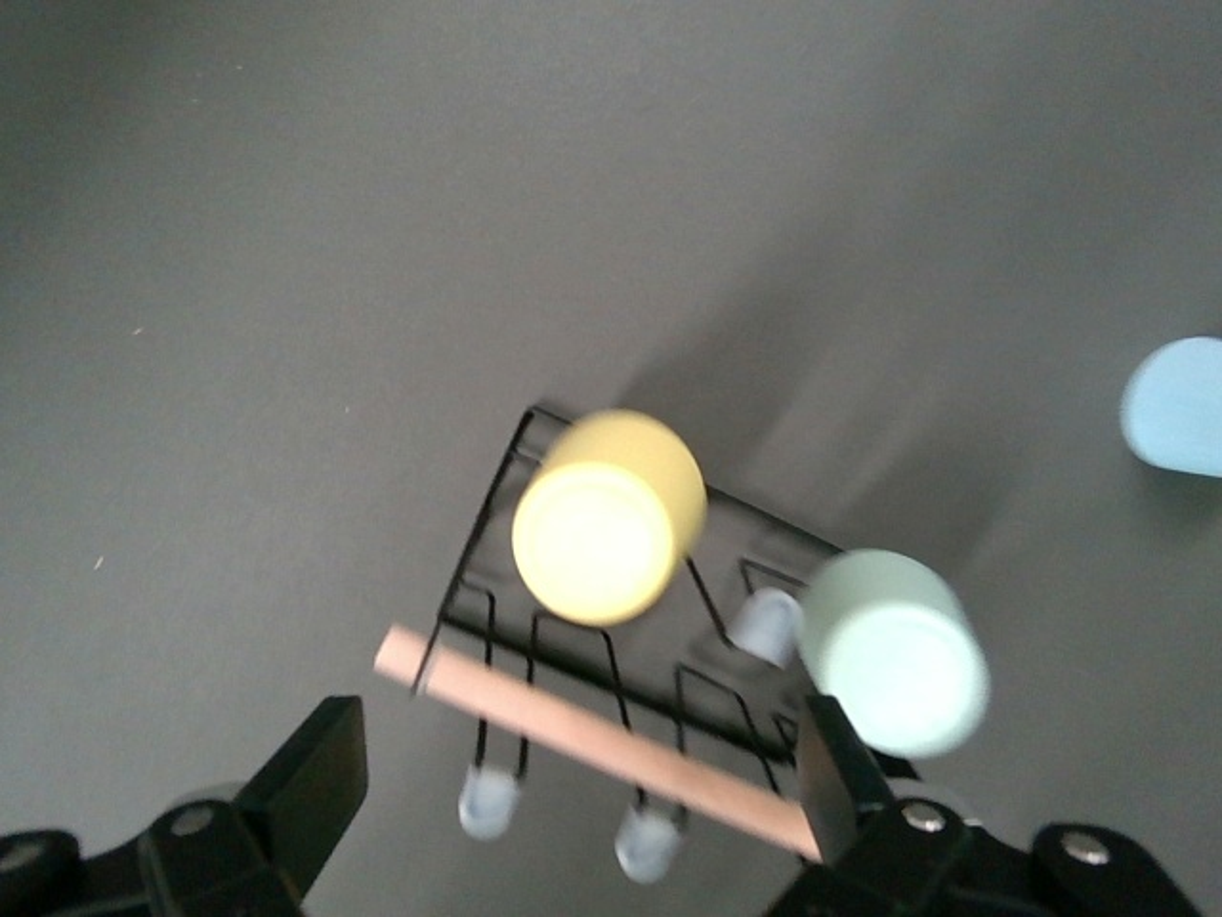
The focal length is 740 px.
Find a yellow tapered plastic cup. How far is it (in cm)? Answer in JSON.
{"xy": [608, 516], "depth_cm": 25.2}
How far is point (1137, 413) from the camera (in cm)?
41.1
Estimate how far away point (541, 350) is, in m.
0.392
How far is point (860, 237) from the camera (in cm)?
38.9
